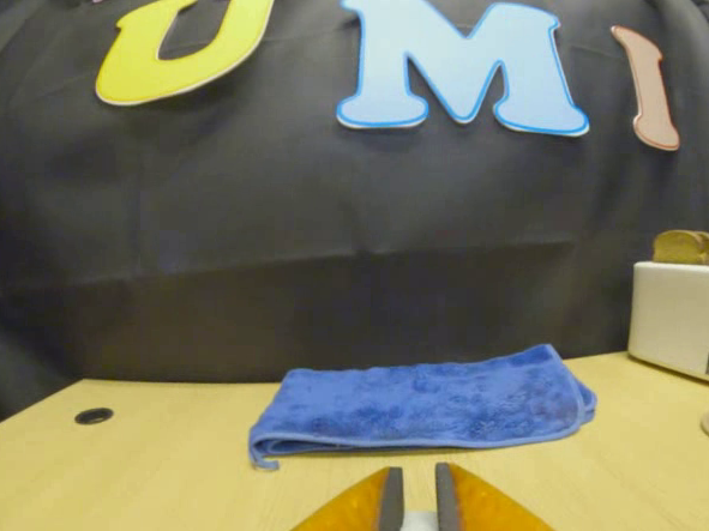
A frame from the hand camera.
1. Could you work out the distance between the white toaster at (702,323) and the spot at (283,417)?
51.4 cm
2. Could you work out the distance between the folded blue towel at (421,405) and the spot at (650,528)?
24.9 cm
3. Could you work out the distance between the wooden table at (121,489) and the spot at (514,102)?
70.9 cm
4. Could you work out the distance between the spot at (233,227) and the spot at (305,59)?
29.9 cm
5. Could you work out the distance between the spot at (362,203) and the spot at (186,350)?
34.8 cm
